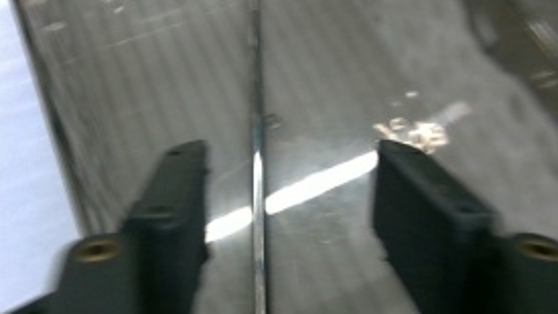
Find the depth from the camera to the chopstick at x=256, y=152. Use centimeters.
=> The depth is 20 cm.
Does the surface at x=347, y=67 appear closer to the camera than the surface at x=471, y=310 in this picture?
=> no
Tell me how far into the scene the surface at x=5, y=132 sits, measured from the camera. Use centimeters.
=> 20 cm or so.
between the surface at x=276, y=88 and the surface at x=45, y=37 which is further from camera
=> It would be the surface at x=276, y=88.
